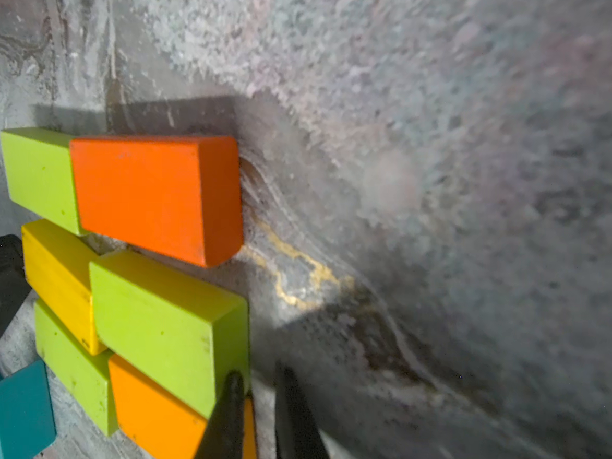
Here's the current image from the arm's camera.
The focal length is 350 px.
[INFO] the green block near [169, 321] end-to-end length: 0.060 m.
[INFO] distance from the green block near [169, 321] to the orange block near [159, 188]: 0.034 m.
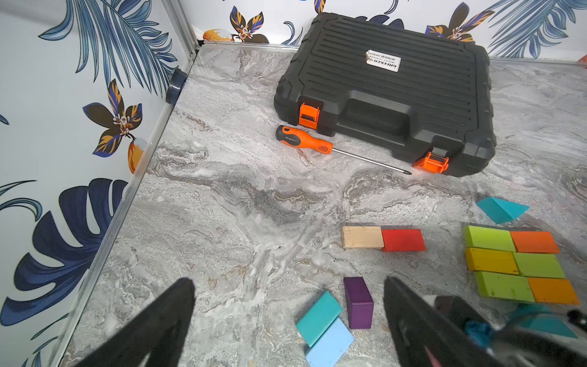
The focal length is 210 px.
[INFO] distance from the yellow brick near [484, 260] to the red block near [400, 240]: 0.119 m.
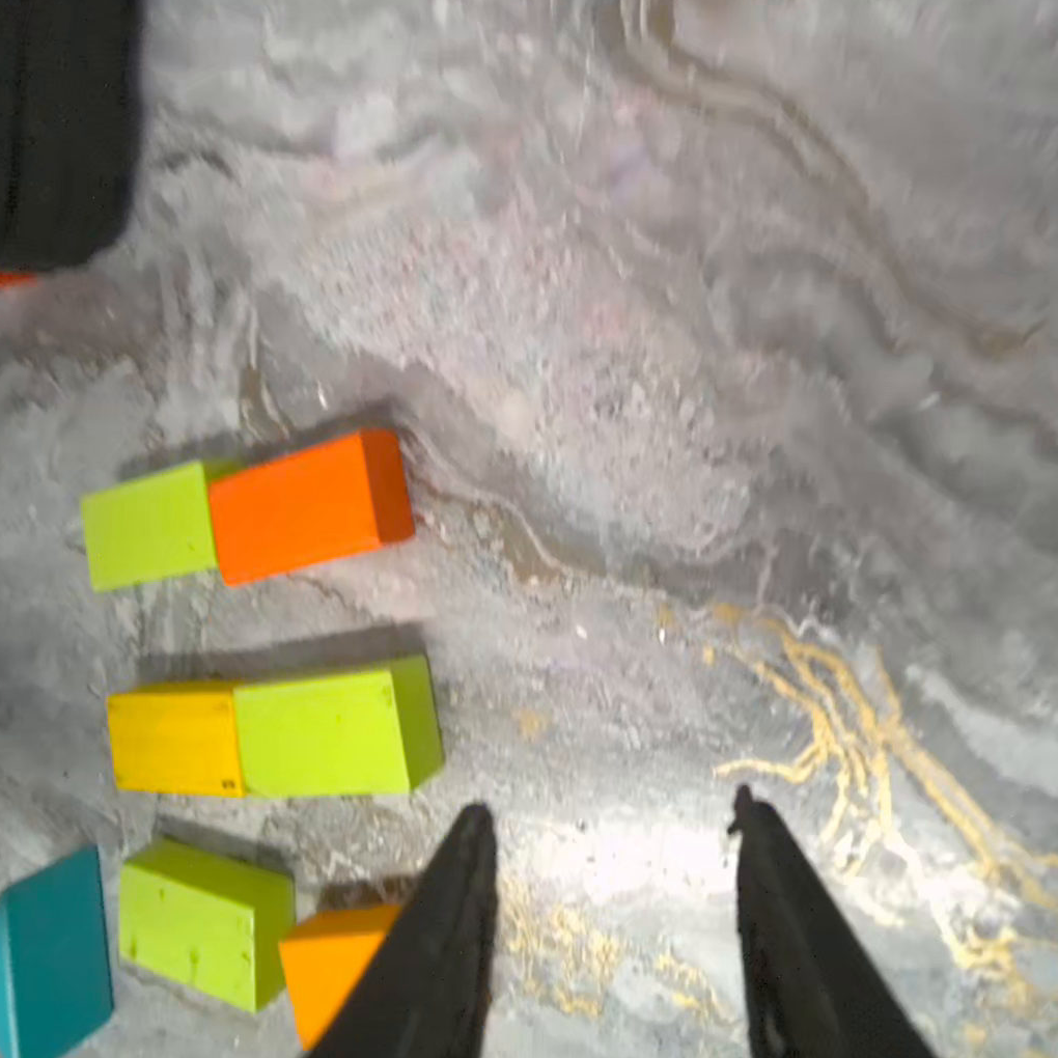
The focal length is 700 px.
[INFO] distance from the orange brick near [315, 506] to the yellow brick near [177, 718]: 0.084 m.
